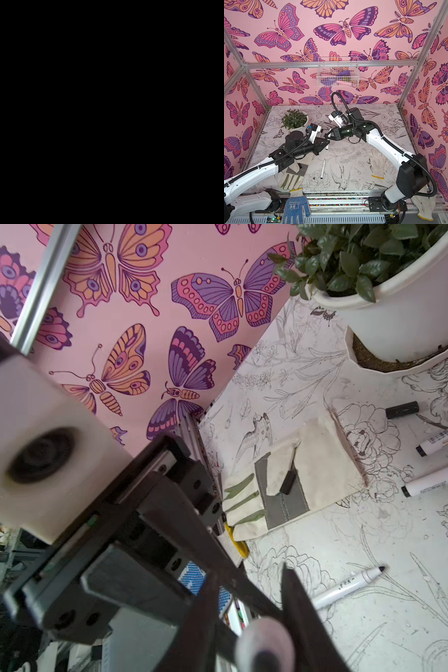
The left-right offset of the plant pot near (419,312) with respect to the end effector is 18.0cm to the right.
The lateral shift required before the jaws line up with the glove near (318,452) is 11.0cm to the right.
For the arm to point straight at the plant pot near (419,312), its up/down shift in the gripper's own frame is 8.2cm up.
